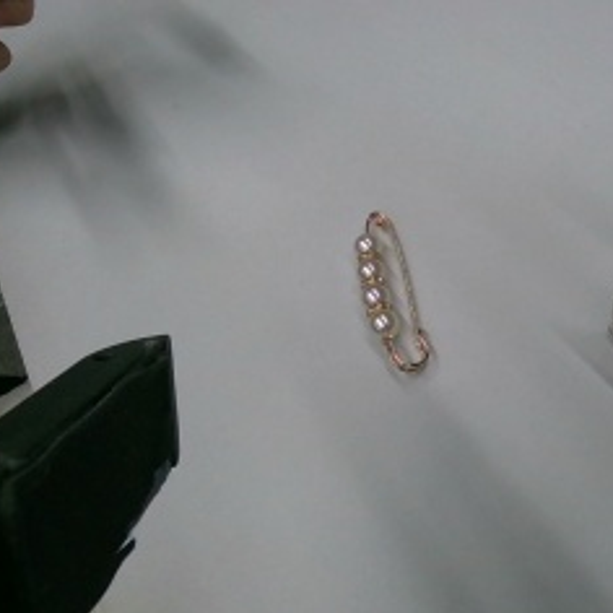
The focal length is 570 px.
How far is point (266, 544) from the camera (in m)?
0.19
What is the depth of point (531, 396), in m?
0.19
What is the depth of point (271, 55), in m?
0.33
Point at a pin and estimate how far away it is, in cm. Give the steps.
Pixel: (393, 294)
Edge pixels: (364, 301), (412, 287)
Apparent size = sqrt((412 - 364)^2 + (301 - 287)^2) = 50 px
Real size ≈ 2.1 cm
Depth = focal length * real size / apparent size = 570 * 2.1 / 50 = 23.9 cm
